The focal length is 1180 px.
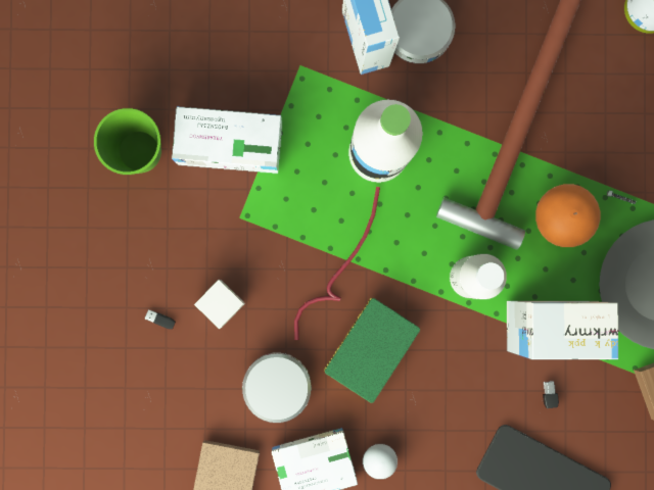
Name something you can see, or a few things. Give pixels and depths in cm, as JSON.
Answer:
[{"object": "can", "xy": [276, 387], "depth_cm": 145.7}, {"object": "bottle", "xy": [384, 140], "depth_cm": 126.5}]

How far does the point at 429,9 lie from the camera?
4.843ft

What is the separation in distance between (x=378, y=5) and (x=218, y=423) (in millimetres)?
555

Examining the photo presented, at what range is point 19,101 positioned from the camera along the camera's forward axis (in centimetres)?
150.0

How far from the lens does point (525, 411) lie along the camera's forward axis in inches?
58.87

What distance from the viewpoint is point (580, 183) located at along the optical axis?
1.506 metres

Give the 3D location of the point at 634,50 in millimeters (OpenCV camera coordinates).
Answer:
(393, -249, 1514)

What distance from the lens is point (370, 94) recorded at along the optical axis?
1.506 metres

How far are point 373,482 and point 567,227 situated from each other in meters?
0.401

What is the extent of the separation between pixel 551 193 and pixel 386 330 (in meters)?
0.263

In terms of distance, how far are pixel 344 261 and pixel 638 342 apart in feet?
1.252

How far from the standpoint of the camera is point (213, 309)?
4.763ft

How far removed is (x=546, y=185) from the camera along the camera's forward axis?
1505 mm

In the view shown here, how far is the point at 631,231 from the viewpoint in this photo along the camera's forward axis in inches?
58.57

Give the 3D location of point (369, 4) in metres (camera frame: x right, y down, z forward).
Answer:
(0.048, -0.272, 1.333)
